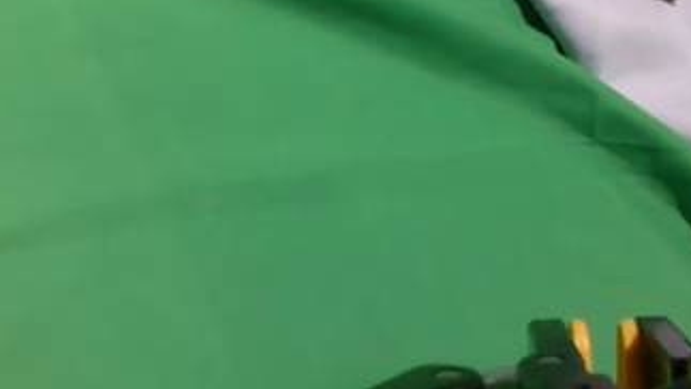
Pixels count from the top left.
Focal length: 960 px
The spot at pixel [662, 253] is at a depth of 35.1 centimeters.
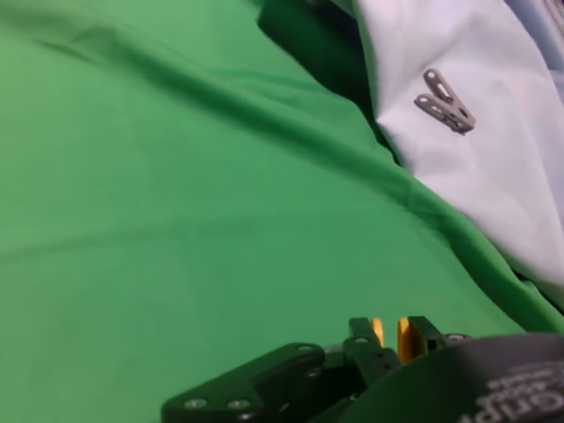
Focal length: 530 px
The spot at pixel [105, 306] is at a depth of 22.3 centimeters.
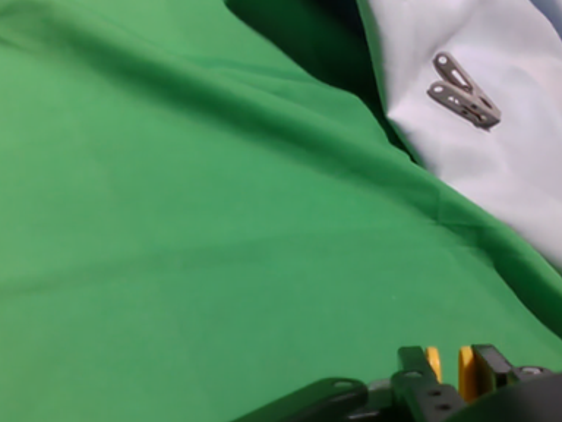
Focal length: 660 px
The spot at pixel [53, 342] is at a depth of 20.1 centimeters.
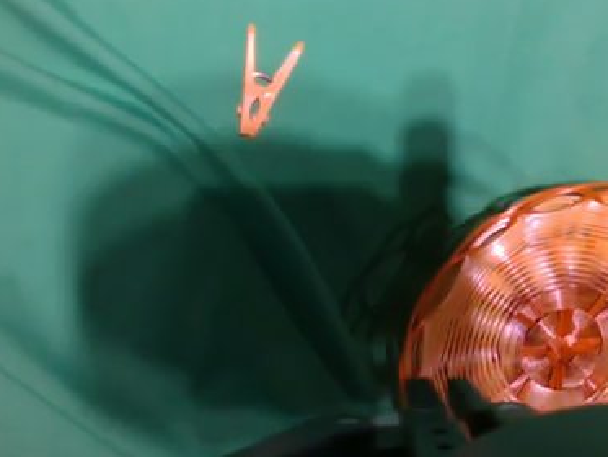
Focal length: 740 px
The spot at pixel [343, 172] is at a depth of 40.7 centimeters.
